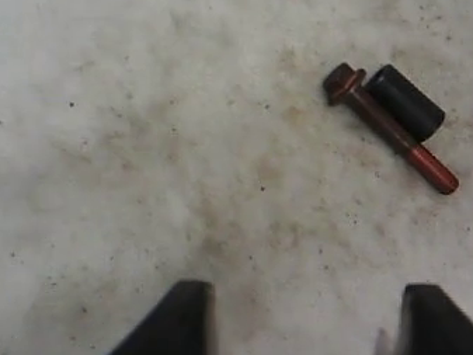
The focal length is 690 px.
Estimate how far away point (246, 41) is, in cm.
28.2
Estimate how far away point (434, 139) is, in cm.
30.9
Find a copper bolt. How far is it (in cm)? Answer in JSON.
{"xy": [343, 86], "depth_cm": 27.9}
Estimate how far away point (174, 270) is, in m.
0.243
